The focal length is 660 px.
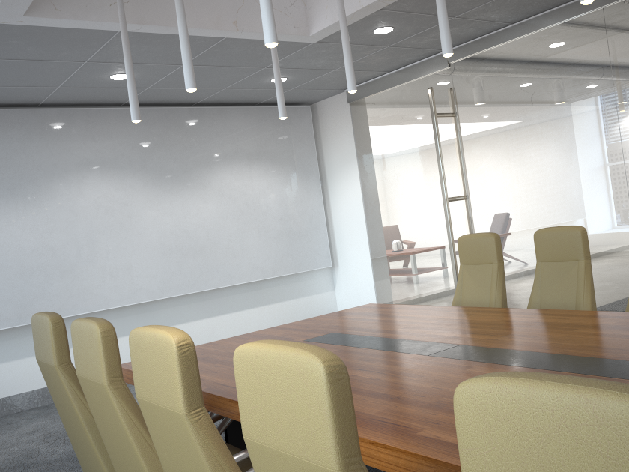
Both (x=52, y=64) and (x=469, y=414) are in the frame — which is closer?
(x=469, y=414)

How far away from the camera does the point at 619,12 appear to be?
6.07 m

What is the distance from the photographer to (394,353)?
12.3ft

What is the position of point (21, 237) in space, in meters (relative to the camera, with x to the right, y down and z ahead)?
(-3.33, 0.01, 7.68)

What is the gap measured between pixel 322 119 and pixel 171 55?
389cm

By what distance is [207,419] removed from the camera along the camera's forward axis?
2.17 metres

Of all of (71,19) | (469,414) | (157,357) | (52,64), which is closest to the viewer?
(469,414)

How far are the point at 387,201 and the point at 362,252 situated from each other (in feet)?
3.29

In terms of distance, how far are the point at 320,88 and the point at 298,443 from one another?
7996 mm

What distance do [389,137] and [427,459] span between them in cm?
708

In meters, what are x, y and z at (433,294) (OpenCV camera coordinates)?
(1.54, 0.76, 8.58)

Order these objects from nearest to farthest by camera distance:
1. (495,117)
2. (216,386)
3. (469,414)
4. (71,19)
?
1. (469,414)
2. (216,386)
3. (71,19)
4. (495,117)

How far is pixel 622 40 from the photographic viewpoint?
608cm

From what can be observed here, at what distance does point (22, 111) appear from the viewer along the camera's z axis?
7.76 meters

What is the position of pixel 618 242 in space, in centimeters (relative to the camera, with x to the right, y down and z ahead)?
(297, 6, 638)

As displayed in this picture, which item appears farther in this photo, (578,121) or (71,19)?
(578,121)

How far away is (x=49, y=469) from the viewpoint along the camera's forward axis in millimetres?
5493

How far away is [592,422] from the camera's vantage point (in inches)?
36.0

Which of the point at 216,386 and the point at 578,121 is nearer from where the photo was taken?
the point at 216,386

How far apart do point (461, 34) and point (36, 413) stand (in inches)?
247

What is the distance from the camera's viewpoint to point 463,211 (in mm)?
7974

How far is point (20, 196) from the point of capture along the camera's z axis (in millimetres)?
7696

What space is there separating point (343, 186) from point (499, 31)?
350 cm
